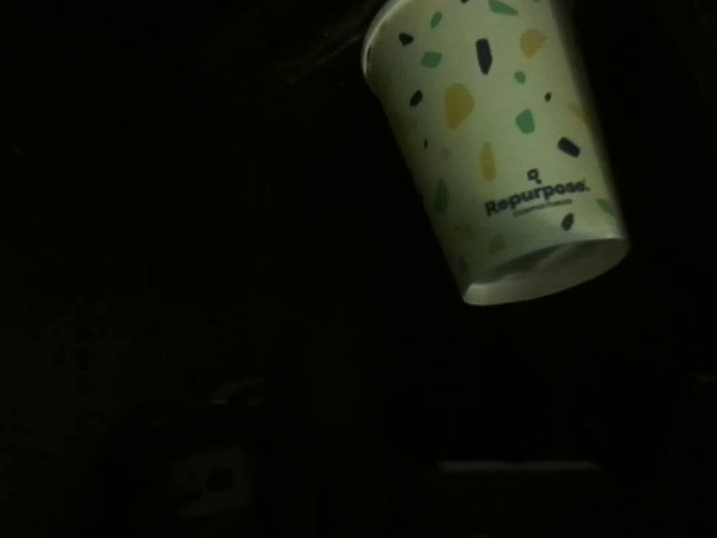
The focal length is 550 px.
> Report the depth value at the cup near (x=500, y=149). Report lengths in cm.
18.6 cm
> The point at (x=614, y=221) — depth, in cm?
18.2 cm
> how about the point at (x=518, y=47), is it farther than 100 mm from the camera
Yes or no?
yes
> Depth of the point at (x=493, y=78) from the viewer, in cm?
19.3 cm
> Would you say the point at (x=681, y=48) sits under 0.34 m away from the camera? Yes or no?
yes
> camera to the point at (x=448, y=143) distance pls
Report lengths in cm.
19.7 cm
